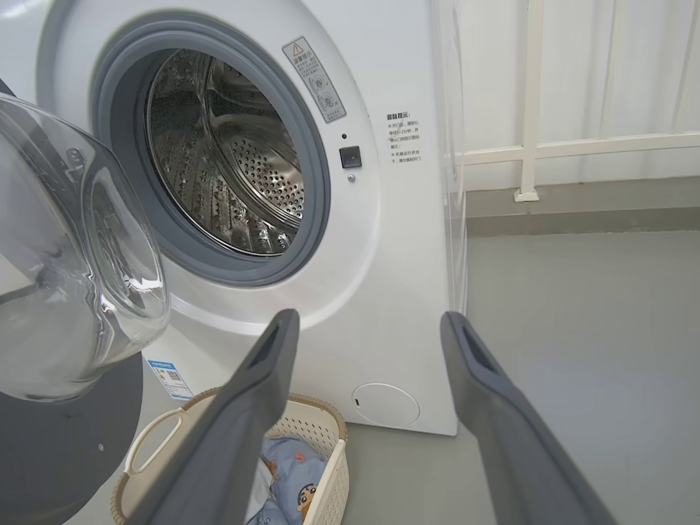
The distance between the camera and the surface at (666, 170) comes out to 105.0 cm.
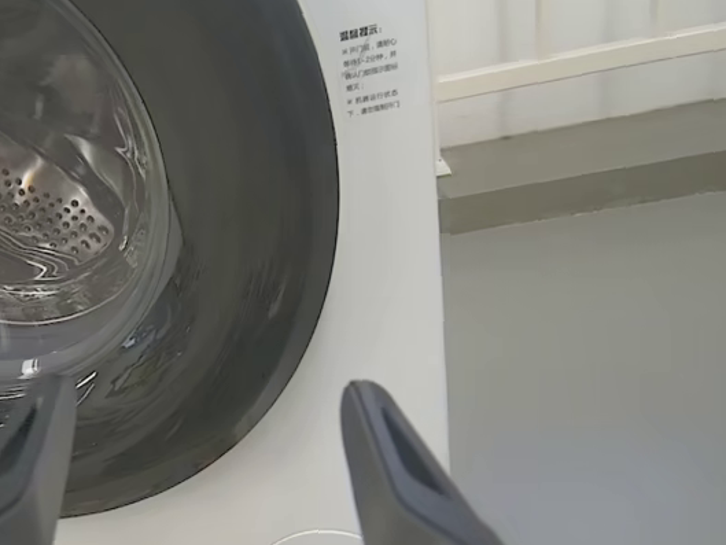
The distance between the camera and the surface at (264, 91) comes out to 32.0 cm.
